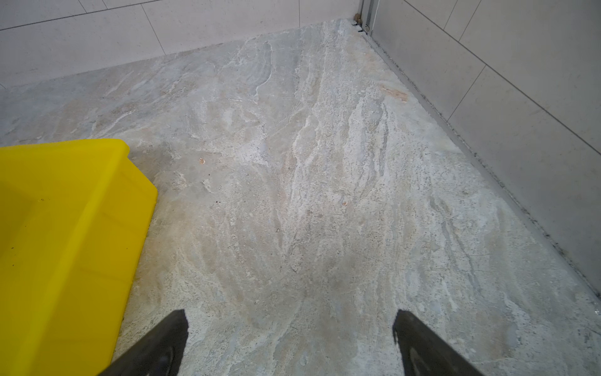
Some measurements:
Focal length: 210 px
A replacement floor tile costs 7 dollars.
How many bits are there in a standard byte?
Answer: Eight bits
If the gripper moves 270 millimetres in the direction it points, is it still short of the bin at <65, 211>, or not? Answer yes or no.
Answer: No
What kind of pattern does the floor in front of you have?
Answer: The floor has a streaky, marbled pattern in grey and whitish tones.
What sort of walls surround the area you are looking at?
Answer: The walls are covered in large, pale tiles.
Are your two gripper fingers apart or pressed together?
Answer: Apart
Quick one: lateral offset from the jaws to the bin at <65, 211> in millimetres? Leave out the unit. Count right as positive.
Answer: -265
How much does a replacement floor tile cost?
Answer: A replacement floor tile costs 7 dollars.
